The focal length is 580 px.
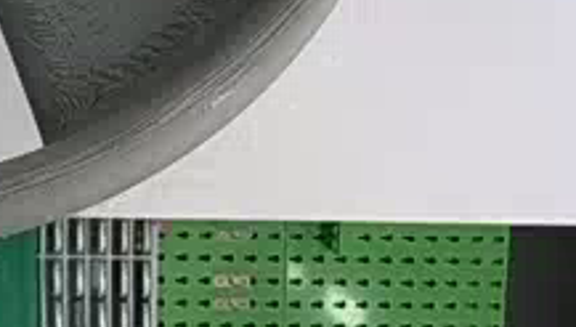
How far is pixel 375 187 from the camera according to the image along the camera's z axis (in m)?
0.384

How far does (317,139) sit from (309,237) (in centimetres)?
90.8

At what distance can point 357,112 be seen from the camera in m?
0.384

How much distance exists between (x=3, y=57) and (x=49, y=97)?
0.252m

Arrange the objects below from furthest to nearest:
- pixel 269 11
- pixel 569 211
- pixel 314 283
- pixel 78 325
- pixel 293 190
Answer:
pixel 314 283 > pixel 78 325 > pixel 569 211 > pixel 293 190 > pixel 269 11

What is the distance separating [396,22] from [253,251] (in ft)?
2.981

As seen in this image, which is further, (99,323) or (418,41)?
(99,323)

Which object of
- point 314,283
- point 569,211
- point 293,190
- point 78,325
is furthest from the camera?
point 314,283

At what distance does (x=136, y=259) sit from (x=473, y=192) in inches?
30.53

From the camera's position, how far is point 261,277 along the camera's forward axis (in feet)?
4.082

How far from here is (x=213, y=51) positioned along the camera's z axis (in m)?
0.125

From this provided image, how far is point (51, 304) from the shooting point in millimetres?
1008

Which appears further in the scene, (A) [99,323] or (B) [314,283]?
(B) [314,283]

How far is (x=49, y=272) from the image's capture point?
1.010m

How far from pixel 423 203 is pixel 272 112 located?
114mm

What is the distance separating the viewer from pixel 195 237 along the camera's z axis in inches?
48.13

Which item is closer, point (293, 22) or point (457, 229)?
point (293, 22)

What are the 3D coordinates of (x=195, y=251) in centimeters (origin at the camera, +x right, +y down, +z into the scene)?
(-20.3, 19.0, 122.1)

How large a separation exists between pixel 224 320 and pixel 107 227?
355mm

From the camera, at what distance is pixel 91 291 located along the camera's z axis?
1024 mm

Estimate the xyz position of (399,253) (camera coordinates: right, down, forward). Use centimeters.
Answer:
(23.7, 20.0, 130.2)

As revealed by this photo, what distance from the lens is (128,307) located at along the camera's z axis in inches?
40.72

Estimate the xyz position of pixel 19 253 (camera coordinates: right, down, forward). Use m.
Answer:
(-0.443, 0.147, 0.883)
